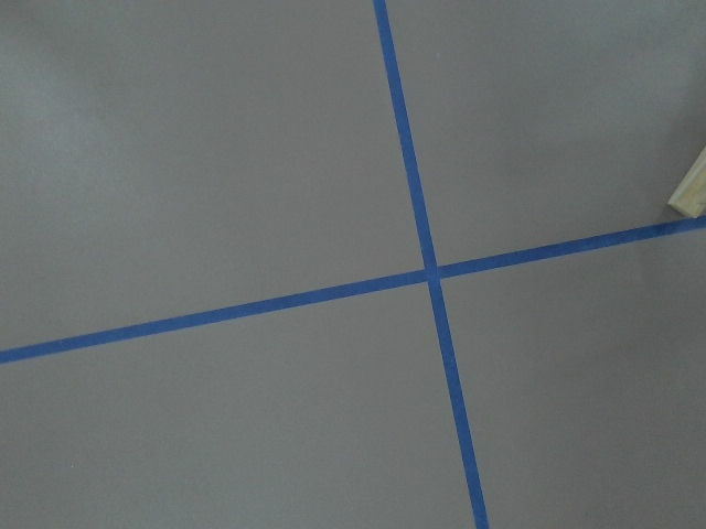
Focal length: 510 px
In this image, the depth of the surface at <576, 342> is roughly 40.2 centimetres.
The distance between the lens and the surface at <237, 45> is 42.4 centimetres.
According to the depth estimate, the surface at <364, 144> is 41.6 centimetres from the camera.
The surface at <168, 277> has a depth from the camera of 41.8 centimetres.
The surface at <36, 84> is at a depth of 43.1 centimetres.
